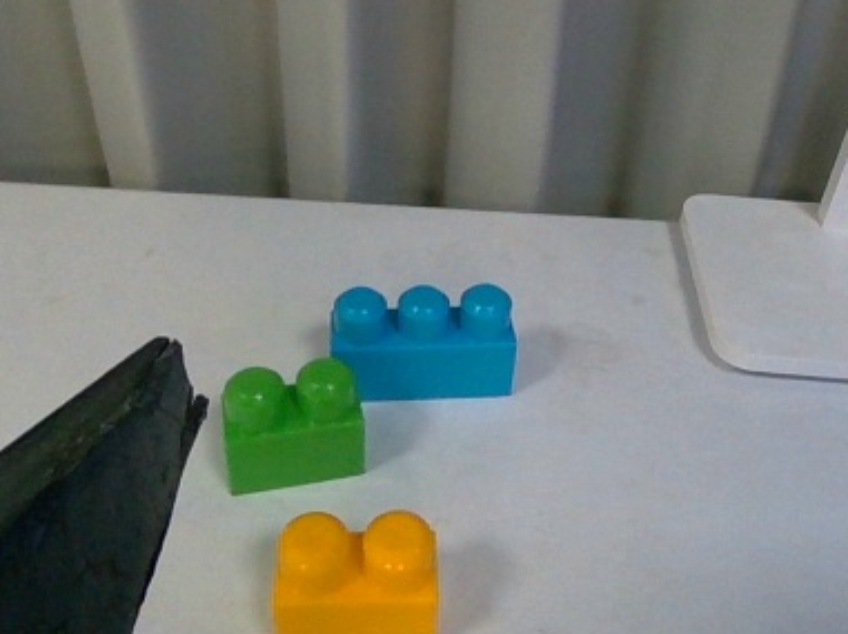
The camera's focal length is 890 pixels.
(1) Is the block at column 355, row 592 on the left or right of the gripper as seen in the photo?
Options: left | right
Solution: left
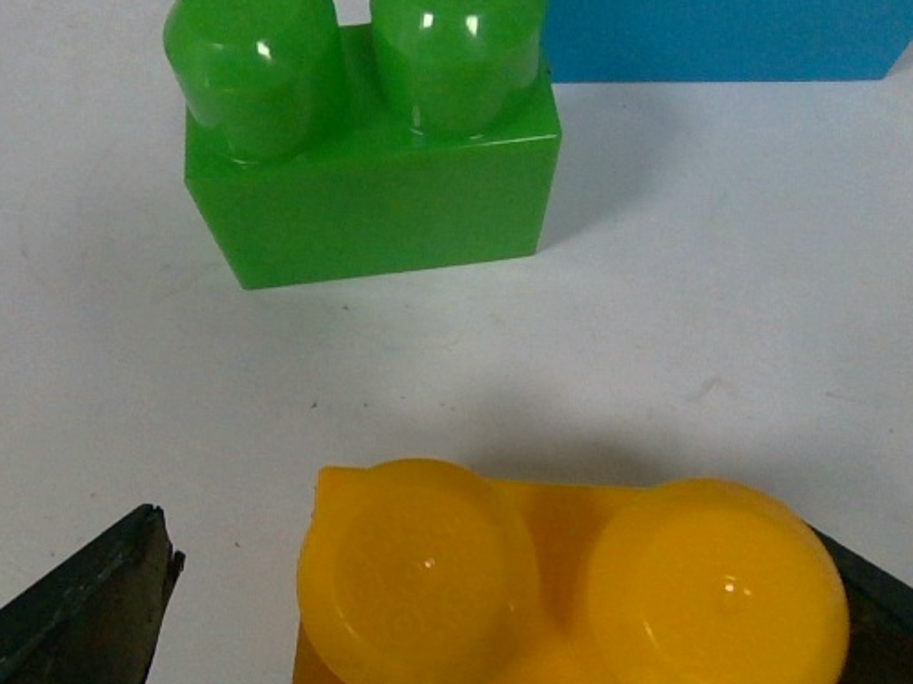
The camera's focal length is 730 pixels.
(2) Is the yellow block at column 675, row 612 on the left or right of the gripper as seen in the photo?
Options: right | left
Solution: right
